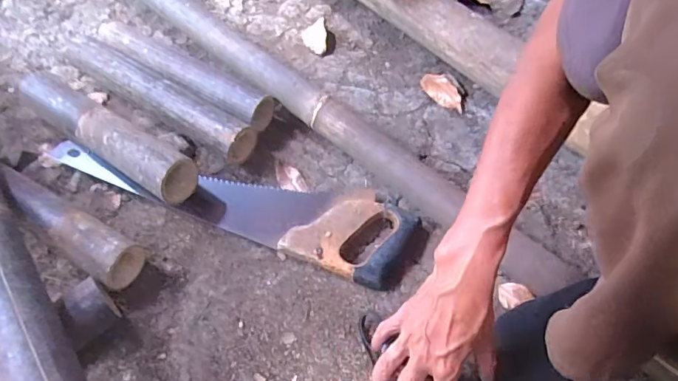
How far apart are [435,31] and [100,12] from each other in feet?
1.993

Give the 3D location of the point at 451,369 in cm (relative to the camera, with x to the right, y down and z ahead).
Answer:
(10.0, 15.9, 42.3)

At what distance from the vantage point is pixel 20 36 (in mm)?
839

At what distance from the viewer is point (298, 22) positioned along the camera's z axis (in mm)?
867

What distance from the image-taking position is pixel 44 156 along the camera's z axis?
2.223ft

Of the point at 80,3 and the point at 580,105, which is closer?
the point at 580,105

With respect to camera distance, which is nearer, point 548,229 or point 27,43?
point 548,229

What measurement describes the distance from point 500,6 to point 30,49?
32.75 inches

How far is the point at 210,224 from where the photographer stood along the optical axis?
2.033ft

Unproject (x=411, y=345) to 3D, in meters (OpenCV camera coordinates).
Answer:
(0.066, 0.143, 0.438)

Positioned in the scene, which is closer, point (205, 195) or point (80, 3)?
point (205, 195)

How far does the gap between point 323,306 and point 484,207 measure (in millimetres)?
244

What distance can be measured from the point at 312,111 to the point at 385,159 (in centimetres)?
12.3

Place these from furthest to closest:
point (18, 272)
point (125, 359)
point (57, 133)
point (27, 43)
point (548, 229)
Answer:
point (27, 43) > point (57, 133) > point (548, 229) > point (125, 359) > point (18, 272)

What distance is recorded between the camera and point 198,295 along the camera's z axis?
1.842 ft

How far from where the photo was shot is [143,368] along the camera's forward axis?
517 mm

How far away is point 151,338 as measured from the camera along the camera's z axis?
535 mm

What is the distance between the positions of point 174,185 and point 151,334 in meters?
0.177

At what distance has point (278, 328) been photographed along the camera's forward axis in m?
0.549

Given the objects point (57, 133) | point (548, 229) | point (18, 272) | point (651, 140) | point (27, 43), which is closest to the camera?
point (651, 140)

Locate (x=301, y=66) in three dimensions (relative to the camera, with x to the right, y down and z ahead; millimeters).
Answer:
(-62, -208, 795)

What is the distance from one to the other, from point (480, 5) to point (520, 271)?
0.544 metres

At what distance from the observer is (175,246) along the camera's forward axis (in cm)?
60.9
